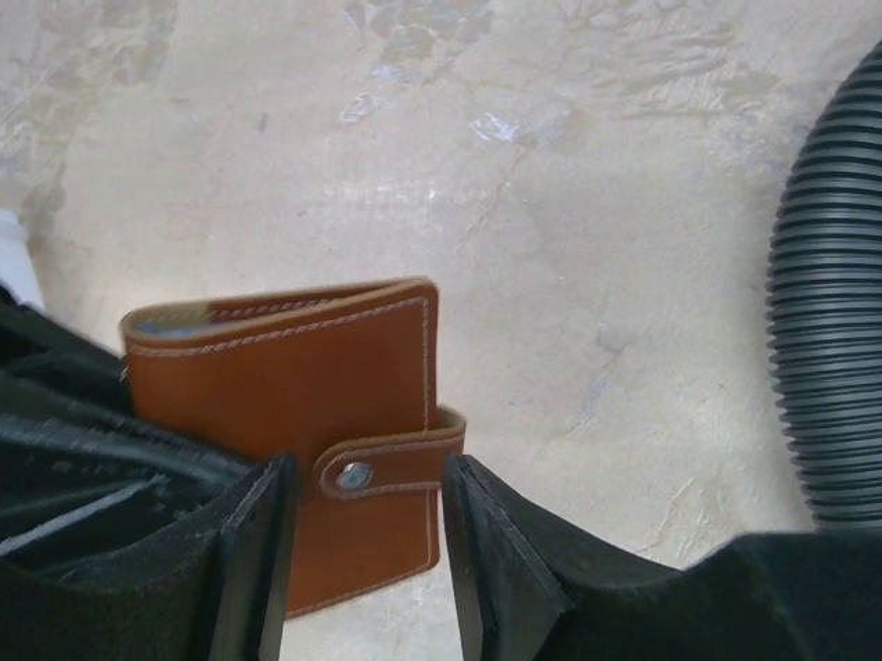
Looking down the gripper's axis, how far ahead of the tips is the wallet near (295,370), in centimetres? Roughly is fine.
About 1 centimetre

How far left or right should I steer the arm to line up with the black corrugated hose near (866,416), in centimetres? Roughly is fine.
Right: 16 centimetres

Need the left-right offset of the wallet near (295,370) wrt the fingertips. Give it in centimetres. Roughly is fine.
Left: 2 centimetres

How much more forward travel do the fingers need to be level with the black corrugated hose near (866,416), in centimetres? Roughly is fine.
About 3 centimetres

